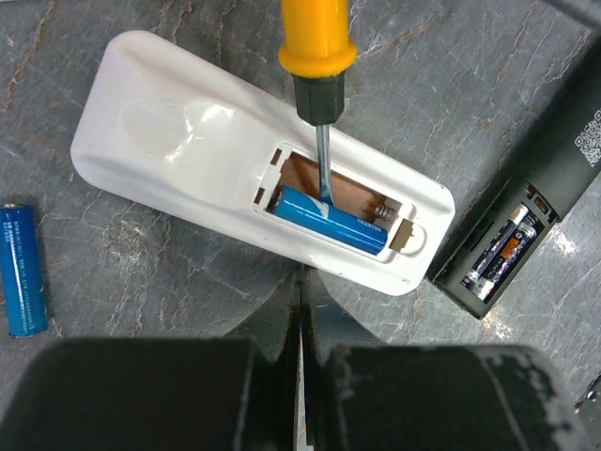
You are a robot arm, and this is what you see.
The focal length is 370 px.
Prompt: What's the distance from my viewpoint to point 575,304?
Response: roughly 21.2 cm

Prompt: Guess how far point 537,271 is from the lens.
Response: roughly 19.6 cm

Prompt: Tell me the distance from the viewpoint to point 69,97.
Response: roughly 11.4 cm

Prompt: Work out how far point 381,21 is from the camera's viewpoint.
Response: roughly 13.9 cm

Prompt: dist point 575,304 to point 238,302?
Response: roughly 19.6 cm

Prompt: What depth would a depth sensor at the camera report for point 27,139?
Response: roughly 11.3 cm

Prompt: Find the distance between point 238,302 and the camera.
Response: roughly 14.8 cm

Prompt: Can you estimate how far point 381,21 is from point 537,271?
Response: roughly 15.1 cm

